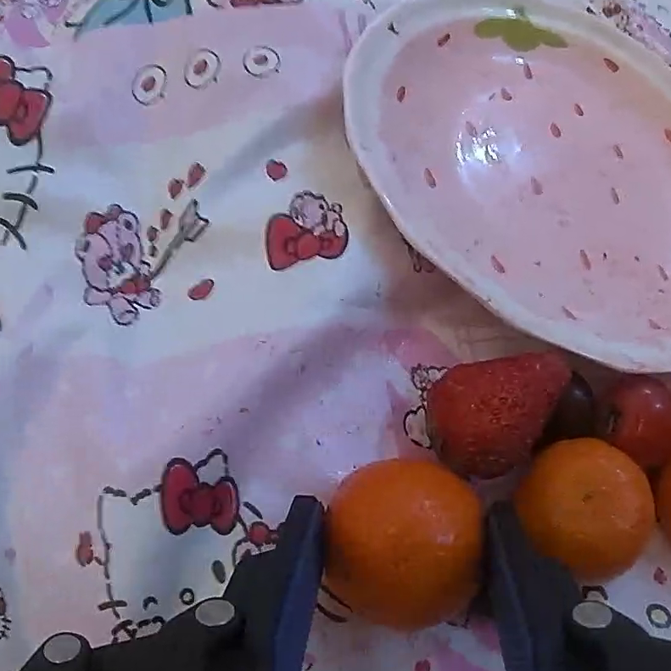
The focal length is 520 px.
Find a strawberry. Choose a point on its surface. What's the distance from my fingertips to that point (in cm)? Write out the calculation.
Where the fingertips would meet: at (400, 519), depth ~ 13.1 cm
Strawberry: at (489, 410), depth ~ 13.5 cm
Forward = object depth - fingertip depth = 13.5 - 13.1 = 0.4 cm
Right of the fingertips ~ 2.3 cm
Down from the fingertips ~ -2.7 cm
Distance = sqrt(forward**2 + right**2 + down**2) = sqrt(0.4**2 + 2.3**2 + (-2.7)**2) = 3.6 cm
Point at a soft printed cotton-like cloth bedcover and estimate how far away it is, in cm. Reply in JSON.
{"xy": [80, 292], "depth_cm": 14.3}
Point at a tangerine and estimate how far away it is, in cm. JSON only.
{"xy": [405, 522], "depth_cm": 10.7}
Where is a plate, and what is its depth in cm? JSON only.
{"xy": [532, 150], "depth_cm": 20.4}
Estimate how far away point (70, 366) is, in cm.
12.5
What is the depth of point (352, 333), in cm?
15.2
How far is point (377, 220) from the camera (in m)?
0.161
